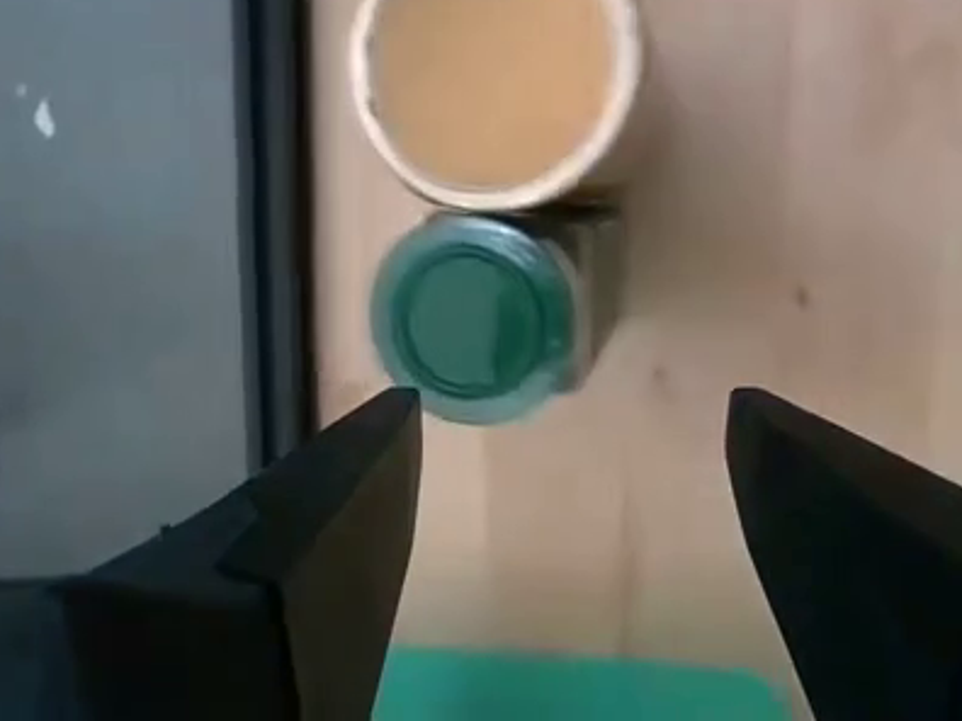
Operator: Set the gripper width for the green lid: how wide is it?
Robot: Something like 1.6 inches.
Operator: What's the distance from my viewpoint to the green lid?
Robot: Approximately 6.3 inches.
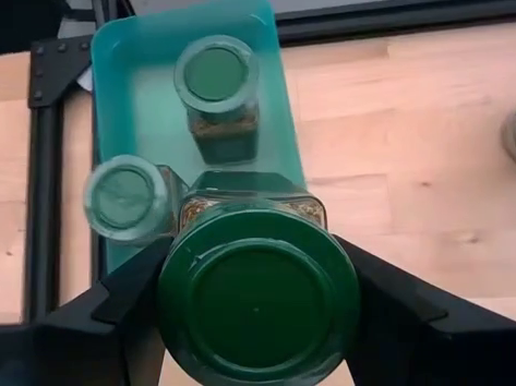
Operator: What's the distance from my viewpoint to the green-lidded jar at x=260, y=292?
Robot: Approximately 3.0 inches.
